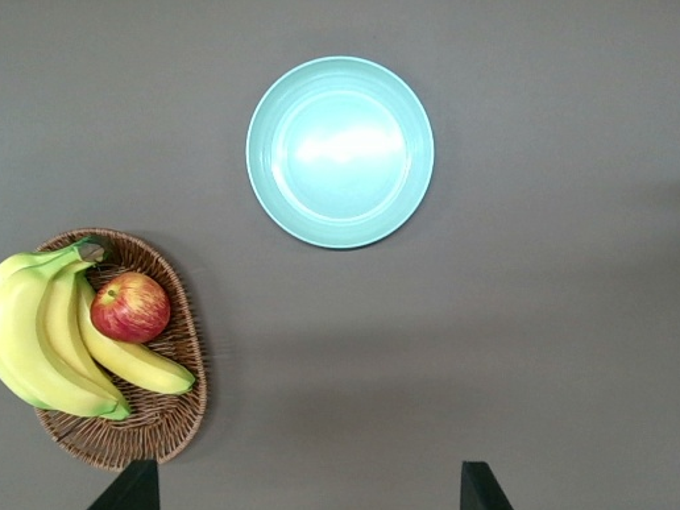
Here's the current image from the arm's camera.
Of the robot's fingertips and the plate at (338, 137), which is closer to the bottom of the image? the robot's fingertips
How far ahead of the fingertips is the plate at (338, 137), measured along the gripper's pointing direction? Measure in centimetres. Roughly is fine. 40
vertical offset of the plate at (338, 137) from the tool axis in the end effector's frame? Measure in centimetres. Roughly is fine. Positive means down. -18
